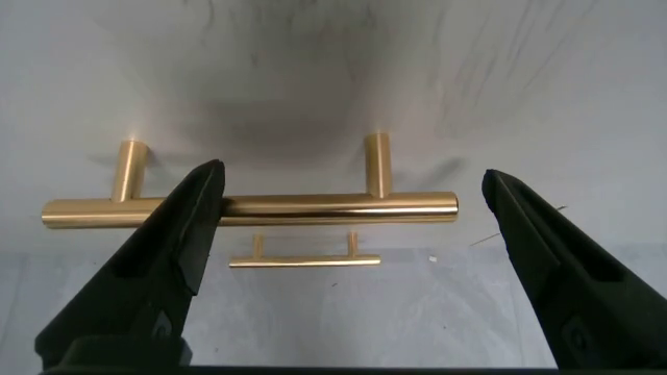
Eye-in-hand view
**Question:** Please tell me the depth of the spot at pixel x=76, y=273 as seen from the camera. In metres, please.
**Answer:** About 0.527 metres

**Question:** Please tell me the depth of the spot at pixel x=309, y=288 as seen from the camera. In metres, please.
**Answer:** About 0.509 metres

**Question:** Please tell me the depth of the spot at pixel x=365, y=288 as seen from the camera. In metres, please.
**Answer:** About 0.506 metres

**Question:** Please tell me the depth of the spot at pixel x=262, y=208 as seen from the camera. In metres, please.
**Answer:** About 0.148 metres

